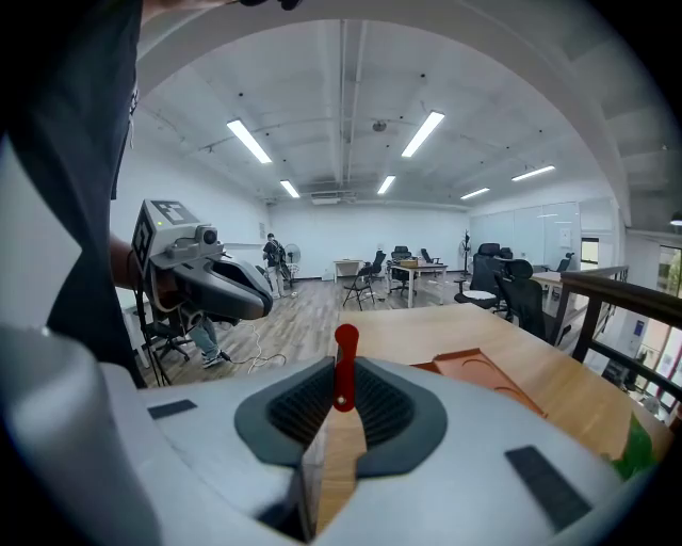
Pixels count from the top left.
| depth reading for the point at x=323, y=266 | 5.52m |
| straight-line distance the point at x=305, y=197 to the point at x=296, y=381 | 6.03m |
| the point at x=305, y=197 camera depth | 5.23m |
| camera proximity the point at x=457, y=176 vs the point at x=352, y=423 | The point at x=352, y=423 |
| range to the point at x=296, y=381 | 0.07m |
